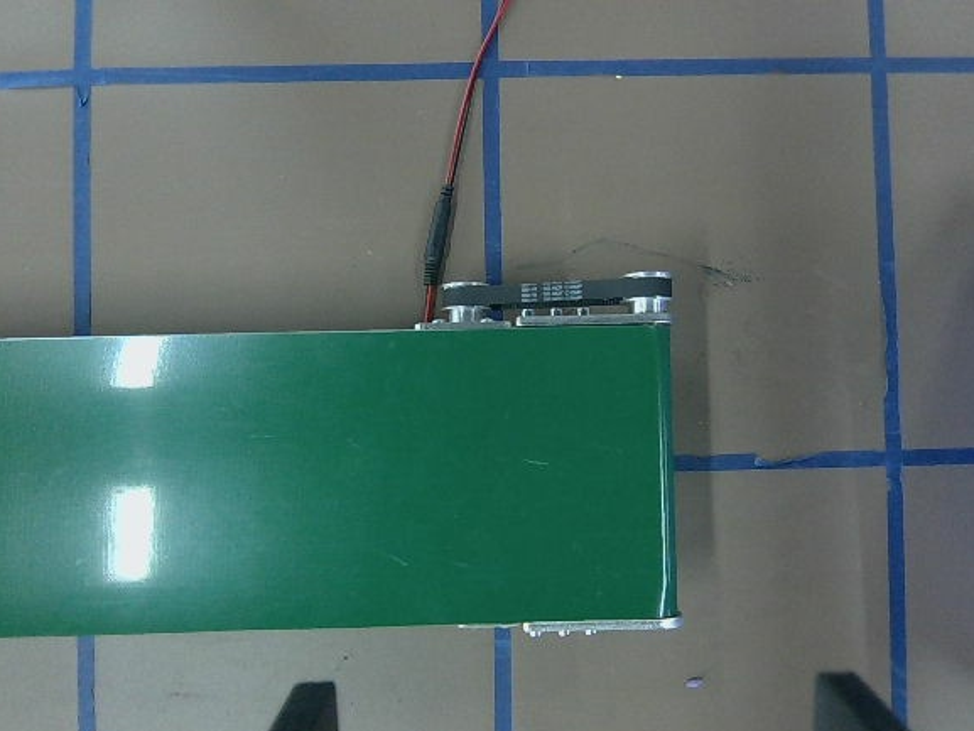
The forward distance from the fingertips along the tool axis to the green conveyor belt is 238 millimeters.
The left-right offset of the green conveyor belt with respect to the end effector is 118 millimeters to the left.
